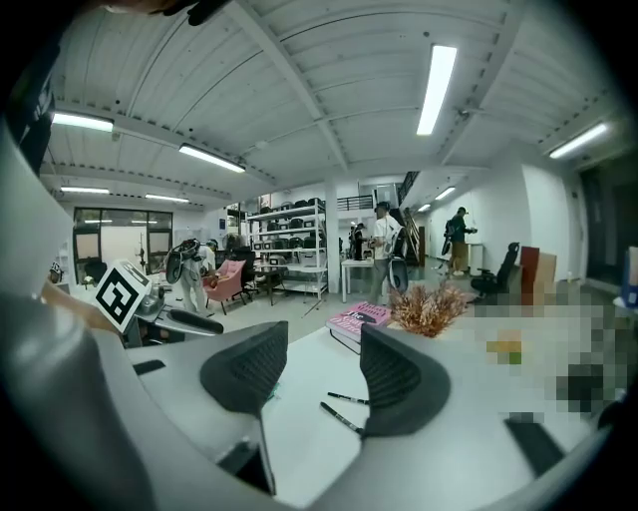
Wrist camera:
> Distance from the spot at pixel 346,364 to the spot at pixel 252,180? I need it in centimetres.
Around 426.4 centimetres.
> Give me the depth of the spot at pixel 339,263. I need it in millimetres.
I'd estimate 3288 millimetres.
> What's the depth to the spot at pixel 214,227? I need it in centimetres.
Its depth is about 509.4 centimetres.
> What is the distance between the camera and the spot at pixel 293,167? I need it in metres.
It's roughly 3.090 metres from the lens.
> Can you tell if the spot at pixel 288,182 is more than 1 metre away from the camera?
Yep
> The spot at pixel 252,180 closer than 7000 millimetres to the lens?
Yep
